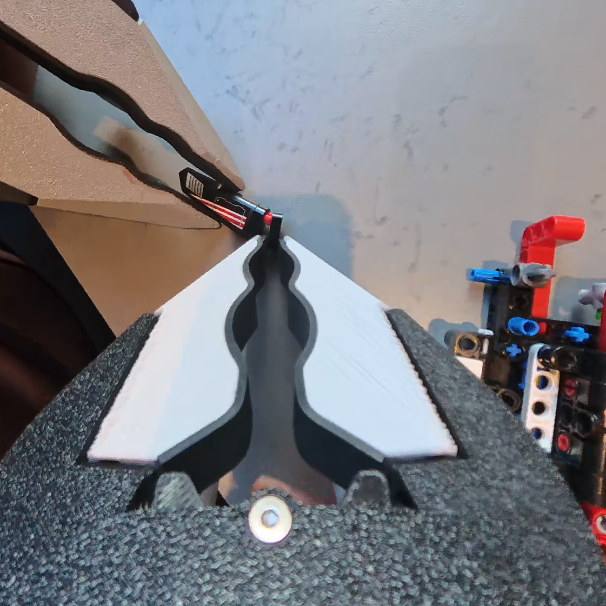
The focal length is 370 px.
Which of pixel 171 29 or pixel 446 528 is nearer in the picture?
pixel 446 528

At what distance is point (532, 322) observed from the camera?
0.121 metres

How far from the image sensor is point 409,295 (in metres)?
0.148

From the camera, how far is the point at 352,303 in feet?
0.335

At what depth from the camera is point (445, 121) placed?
14.6 centimetres

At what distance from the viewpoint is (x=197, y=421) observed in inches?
2.73

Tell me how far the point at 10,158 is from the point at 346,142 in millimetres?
117

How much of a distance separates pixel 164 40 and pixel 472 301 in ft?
0.570

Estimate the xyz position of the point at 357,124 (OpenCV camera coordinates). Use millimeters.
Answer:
(22, -73, 150)

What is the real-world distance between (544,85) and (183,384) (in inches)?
6.44

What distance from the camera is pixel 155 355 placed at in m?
0.082

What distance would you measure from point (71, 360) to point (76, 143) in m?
0.168

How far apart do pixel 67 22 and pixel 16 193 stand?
52mm

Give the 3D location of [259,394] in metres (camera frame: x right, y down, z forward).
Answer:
(-0.018, 0.037, 0.155)

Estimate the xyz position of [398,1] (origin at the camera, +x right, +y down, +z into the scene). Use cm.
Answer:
(3.8, -12.2, 14.7)

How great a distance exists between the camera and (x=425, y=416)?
0.244 ft

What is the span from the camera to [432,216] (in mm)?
147

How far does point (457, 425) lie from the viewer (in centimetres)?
7.3

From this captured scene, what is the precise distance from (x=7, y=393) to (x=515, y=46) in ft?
0.915

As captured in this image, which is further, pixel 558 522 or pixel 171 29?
pixel 171 29
